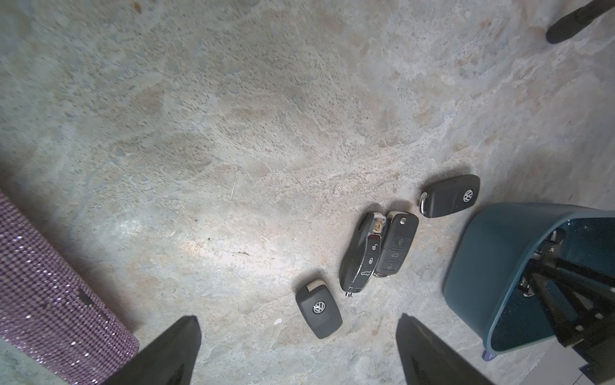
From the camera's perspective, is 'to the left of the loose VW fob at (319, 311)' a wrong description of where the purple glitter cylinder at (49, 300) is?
No.
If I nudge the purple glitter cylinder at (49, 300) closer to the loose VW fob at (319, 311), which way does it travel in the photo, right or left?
Right.
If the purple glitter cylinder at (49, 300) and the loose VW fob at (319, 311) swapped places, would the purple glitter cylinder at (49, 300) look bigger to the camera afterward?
No.
